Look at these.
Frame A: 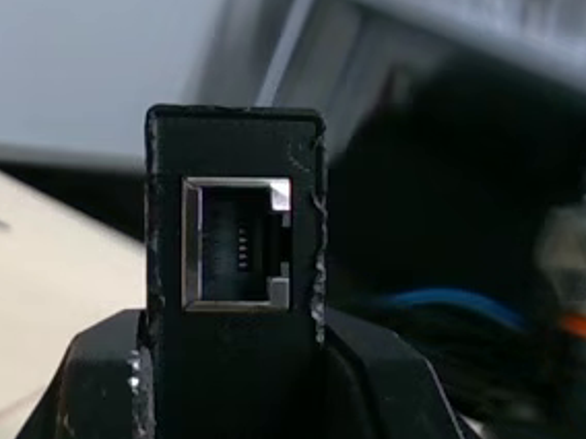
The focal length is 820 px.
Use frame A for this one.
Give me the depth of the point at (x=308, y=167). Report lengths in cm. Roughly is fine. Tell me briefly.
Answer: That's 9 centimetres.
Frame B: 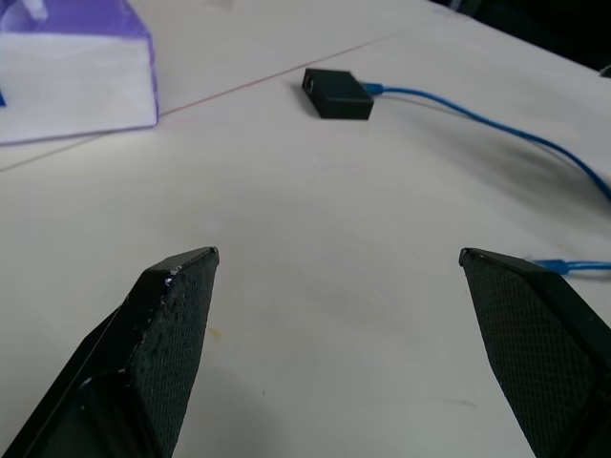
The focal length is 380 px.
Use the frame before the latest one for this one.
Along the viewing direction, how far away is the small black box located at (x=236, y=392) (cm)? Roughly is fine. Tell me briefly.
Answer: I'd estimate 9 centimetres.
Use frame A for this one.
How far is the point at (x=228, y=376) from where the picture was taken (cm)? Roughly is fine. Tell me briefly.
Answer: About 9 centimetres from the camera.
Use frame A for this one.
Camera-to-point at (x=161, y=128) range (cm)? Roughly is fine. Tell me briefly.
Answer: It's roughly 9 centimetres from the lens.
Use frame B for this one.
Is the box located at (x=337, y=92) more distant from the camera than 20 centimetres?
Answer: yes
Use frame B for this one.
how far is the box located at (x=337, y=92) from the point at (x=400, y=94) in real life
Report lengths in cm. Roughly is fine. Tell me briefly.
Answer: About 10 centimetres apart.
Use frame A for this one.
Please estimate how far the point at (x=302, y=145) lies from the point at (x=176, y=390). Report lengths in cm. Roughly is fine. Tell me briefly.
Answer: I'd say 3 centimetres.
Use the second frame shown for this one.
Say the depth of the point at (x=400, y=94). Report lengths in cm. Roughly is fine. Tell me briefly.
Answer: 37 centimetres.
